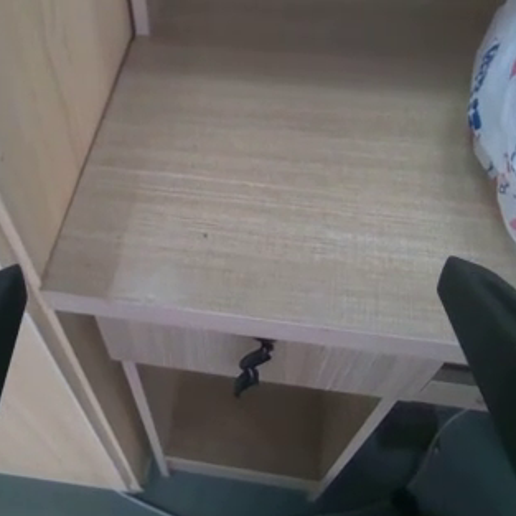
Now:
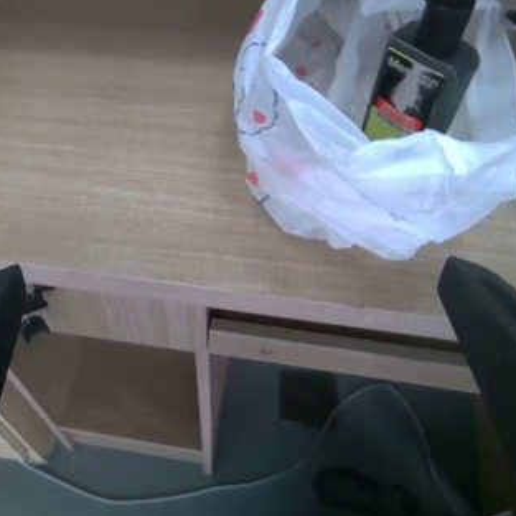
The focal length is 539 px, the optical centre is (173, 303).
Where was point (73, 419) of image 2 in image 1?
[180, 449]
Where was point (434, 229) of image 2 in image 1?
out of view
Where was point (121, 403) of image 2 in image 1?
[226, 431]
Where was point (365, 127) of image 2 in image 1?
out of view
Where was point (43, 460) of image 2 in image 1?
[140, 489]
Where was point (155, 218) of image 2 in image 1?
[402, 268]
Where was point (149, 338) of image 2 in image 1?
[353, 388]
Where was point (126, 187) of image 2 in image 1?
[359, 231]
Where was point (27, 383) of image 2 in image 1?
[153, 418]
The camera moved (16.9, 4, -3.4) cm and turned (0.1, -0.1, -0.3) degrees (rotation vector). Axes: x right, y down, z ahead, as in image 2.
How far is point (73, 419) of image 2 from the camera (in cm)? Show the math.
In image 1: (180, 449)
Lens distortion: small
With the camera's turn undone = (180, 449) rotated by (-0.1, 0.1, 0.3) degrees = (180, 450)
Parallax in x = 180 - 73 = 107 px
Pixels from centre = 180 - 173 = 7 px
Depth = (focal length * move right - pixels from centre * move ahead) / parallax = (539 * 16.9 - 7 * (-3.4)) / 107 = (9109.1 - (-23.8)) / 107 = 9132.9 / 107 = 85.4 cm
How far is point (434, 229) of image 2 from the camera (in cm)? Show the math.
In image 1: out of view, so can't triangulate
Depth ≈ 30.5 cm
